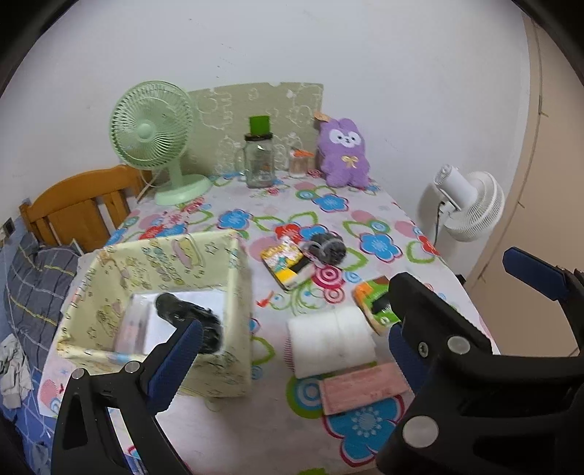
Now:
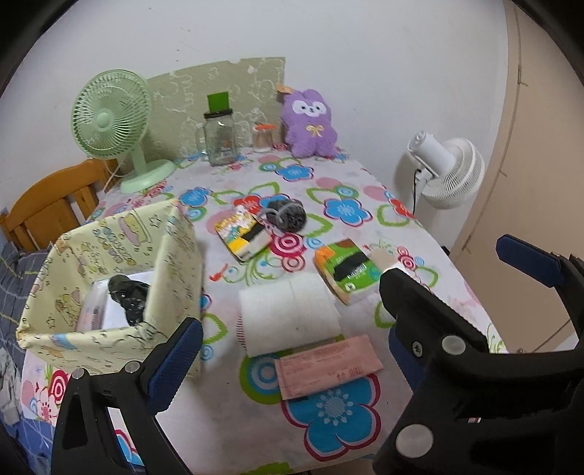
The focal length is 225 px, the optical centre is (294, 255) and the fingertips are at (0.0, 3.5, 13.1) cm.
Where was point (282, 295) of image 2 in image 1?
[328, 325]
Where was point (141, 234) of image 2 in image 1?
[195, 258]
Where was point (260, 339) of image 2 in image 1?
[308, 364]
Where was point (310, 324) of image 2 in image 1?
[351, 352]
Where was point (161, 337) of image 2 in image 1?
[237, 364]
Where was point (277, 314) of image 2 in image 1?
[323, 342]
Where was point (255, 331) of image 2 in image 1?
[303, 357]
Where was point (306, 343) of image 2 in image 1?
[346, 367]
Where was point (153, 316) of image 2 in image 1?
[232, 346]
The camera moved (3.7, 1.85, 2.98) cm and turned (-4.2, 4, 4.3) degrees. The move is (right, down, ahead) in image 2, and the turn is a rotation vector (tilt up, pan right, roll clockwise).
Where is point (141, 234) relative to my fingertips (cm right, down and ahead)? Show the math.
Match in image 1: (195, 258)
Lens distortion: too large to triangulate
Depth ≈ 21.1 cm
Right of the camera ≈ -17.3 cm
Down from the camera ≈ -2.4 cm
From the fingertips = (right, down, depth) − fingertips = (-17.3, -2.4, 21.1) − (0.0, 3.5, 13.1) = (-17.3, -5.9, 8.0) cm
Would closing now pinch that exact spot? no
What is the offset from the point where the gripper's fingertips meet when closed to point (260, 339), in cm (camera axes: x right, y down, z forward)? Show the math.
Match in image 1: (308, 364)
Lens distortion: too large to triangulate
Depth ≈ 19.0 cm
Right of the camera ≈ -3.0 cm
Down from the camera ≈ 7.6 cm
From the fingertips = (right, down, depth) − fingertips = (-3.0, 7.6, 19.0) − (0.0, 3.5, 13.1) = (-3.0, 4.1, 5.9) cm
Would closing now pinch that exact spot? no
